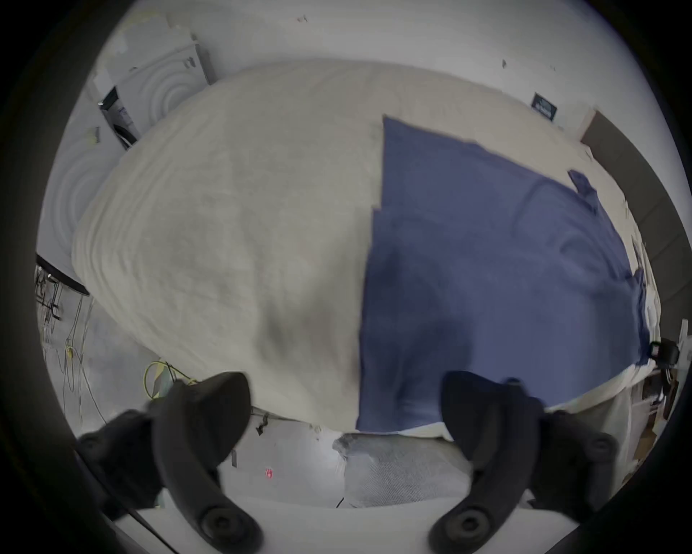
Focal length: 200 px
the depth at the spot at column 286, row 272? Answer: ~155mm.
the depth at the spot at column 350, row 120? Answer: ~238mm.
the depth at the spot at column 514, row 349? Answer: ~133mm.
the depth at the spot at column 448, row 321? Answer: ~144mm.
